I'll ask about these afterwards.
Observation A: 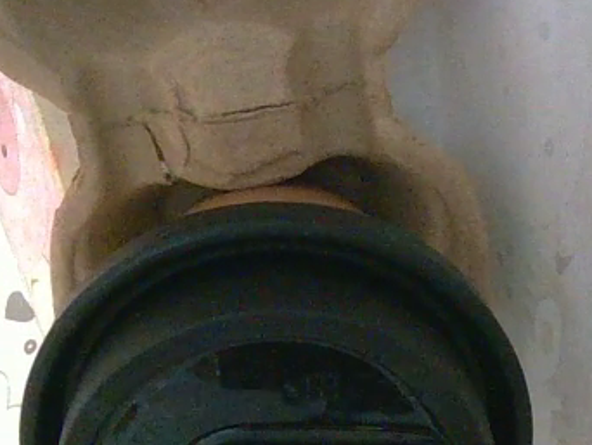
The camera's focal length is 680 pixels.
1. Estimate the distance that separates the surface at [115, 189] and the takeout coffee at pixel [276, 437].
7.3cm
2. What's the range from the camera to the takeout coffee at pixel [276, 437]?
9.7cm
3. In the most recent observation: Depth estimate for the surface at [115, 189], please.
14.6cm
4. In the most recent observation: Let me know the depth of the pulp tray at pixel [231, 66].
13.9cm
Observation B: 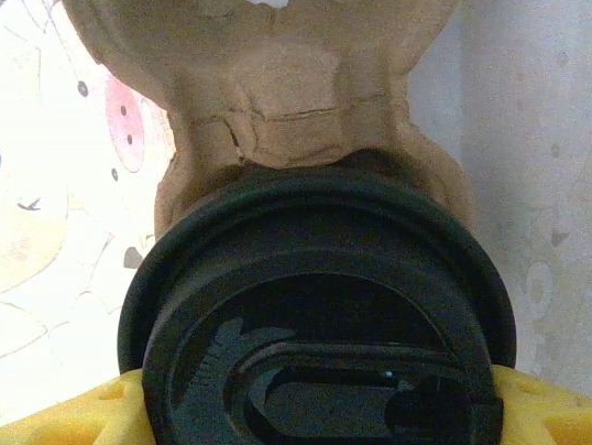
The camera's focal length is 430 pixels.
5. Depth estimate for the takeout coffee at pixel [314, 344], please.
7.5cm
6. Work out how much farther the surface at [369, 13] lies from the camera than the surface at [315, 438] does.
3.6cm
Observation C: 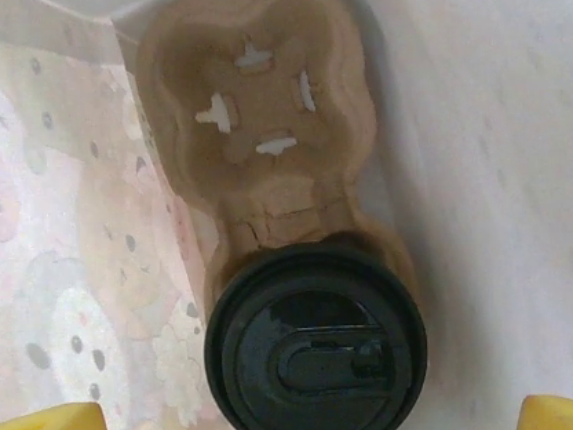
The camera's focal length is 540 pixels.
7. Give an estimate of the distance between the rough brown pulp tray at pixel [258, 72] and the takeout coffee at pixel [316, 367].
16.2cm
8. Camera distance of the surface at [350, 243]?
26.3cm
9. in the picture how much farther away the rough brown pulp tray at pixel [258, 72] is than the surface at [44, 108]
10.5cm
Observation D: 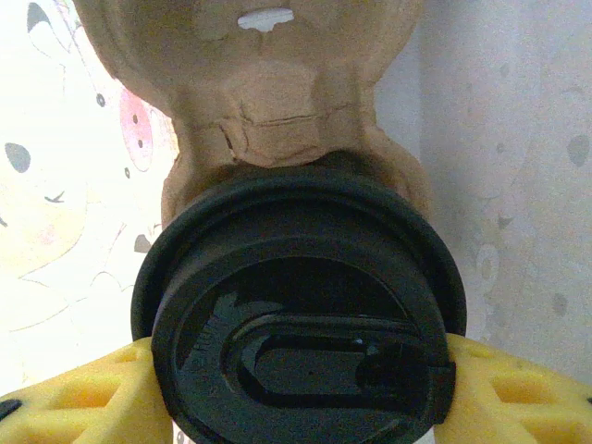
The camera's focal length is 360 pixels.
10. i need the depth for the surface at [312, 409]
8.6cm
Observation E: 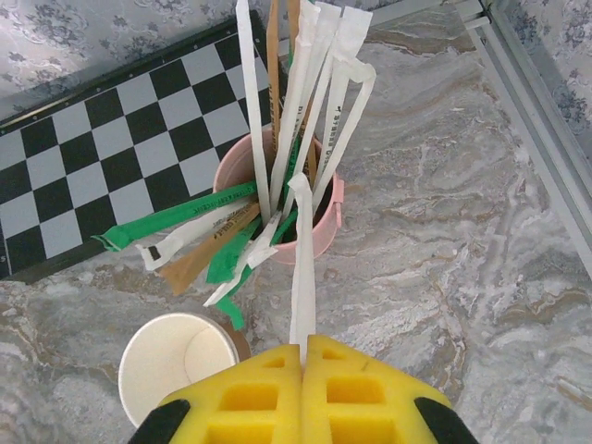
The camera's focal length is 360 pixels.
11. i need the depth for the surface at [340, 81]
20.4cm
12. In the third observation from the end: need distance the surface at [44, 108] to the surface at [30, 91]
0.8cm
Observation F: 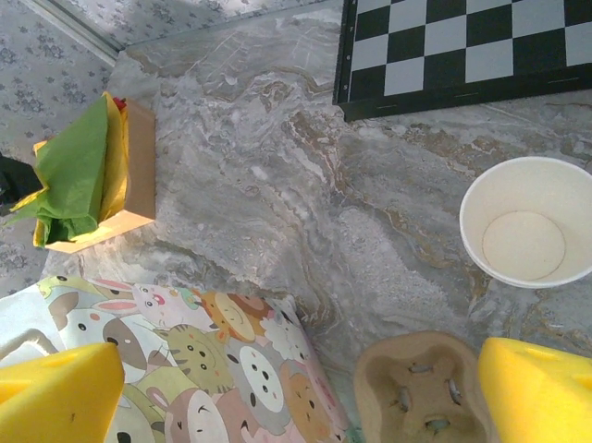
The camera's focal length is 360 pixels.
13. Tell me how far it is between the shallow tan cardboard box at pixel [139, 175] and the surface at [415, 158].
40.3cm
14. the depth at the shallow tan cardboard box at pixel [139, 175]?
55.1cm
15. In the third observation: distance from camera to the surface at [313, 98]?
28.4cm
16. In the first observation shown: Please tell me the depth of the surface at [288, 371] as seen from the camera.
9.5cm
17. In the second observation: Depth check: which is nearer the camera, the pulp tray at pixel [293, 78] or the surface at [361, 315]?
The surface at [361, 315]
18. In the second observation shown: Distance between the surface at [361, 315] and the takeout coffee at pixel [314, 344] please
1.0cm
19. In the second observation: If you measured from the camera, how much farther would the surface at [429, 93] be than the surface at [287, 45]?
2.8cm
